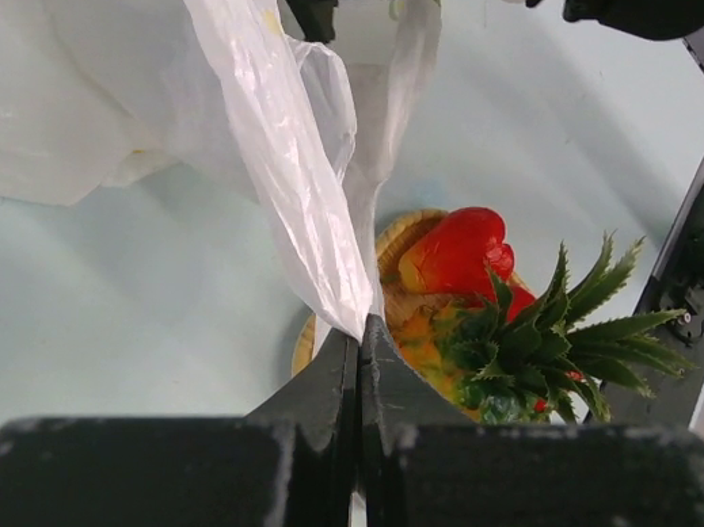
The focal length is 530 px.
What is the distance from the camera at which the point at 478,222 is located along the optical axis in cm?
35.3

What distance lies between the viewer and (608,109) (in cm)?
54.2

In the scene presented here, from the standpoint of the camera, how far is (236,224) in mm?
344

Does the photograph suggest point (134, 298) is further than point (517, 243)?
No

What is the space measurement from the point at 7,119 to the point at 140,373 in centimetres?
15.5

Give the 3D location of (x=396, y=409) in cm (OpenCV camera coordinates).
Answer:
(0.7, 2.3, 8.4)

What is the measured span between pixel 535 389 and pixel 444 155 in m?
0.233

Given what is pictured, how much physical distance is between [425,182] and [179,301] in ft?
0.684

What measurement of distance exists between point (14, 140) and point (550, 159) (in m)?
0.420

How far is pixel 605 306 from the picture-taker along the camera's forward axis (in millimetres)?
492

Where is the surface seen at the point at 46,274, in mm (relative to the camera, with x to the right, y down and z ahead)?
(-167, 6, 292)

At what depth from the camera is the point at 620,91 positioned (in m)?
0.557

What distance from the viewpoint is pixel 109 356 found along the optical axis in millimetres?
298

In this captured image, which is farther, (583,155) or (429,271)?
(583,155)

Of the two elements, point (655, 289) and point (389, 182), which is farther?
point (655, 289)

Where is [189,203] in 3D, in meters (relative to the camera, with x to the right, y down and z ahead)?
(-0.102, -0.037, 0.333)

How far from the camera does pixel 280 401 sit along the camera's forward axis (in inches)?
3.48

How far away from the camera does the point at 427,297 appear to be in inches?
15.01

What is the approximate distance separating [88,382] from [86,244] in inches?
3.05

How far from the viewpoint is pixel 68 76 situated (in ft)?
0.921

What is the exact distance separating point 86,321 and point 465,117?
330 millimetres

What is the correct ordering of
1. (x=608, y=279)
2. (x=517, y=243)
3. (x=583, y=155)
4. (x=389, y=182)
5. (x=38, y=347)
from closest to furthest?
(x=608, y=279)
(x=38, y=347)
(x=389, y=182)
(x=517, y=243)
(x=583, y=155)

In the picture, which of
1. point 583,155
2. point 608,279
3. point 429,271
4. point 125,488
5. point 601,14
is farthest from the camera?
point 583,155
